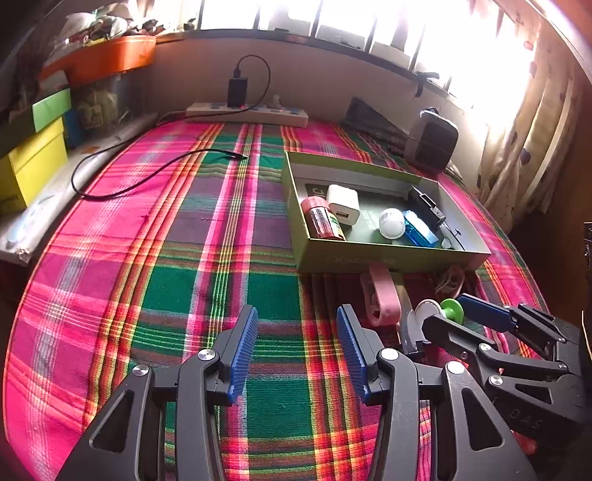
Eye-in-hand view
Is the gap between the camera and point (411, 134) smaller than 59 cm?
Yes
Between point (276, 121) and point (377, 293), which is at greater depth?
Point (276, 121)
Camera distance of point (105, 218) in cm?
Approximately 17.1 cm
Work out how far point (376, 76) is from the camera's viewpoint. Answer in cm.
Approximately 44.9 cm
